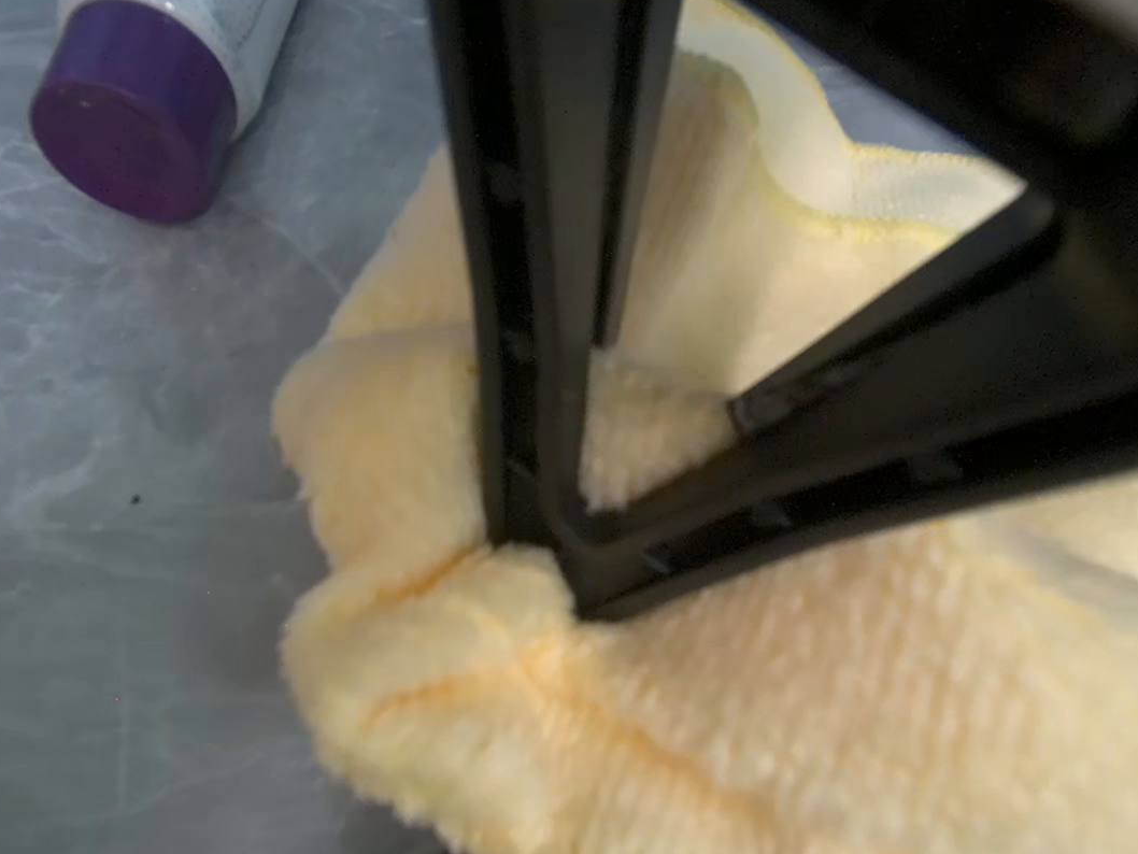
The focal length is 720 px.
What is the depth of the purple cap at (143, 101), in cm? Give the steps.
True size ≈ 3.1 cm
Edge pixels: (100, 201), (178, 21)
Size in pixels = √((178 - 100)² + (201 - 21)²) = 196 px
Depth = focal length × true size / size in pixels = 720 × 3.1 / 196 = 11.4 cm
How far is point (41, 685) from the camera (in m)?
0.095
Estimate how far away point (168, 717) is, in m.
0.096
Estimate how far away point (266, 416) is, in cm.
11.4
